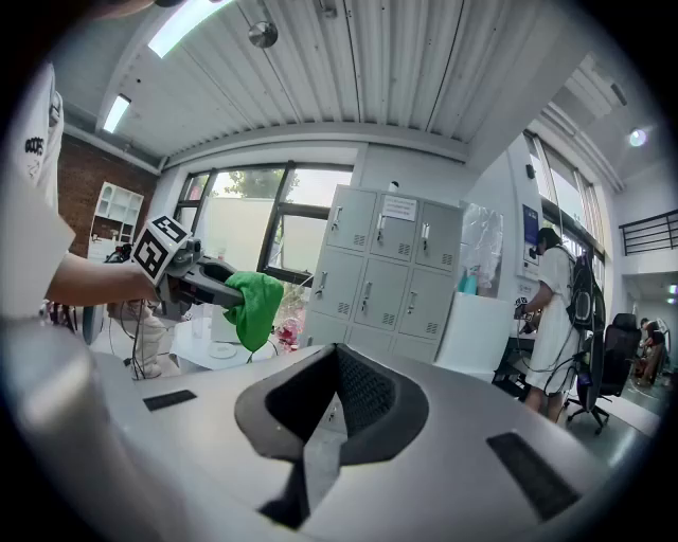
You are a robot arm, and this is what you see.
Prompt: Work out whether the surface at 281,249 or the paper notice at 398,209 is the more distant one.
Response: surface at 281,249

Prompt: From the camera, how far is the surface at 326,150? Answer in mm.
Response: 1635

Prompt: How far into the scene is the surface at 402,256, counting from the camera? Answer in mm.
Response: 977

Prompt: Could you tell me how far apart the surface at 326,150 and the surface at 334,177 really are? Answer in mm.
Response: 333

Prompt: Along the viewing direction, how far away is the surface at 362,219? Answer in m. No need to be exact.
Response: 1.03

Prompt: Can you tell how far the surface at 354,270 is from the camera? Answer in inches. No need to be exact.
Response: 40

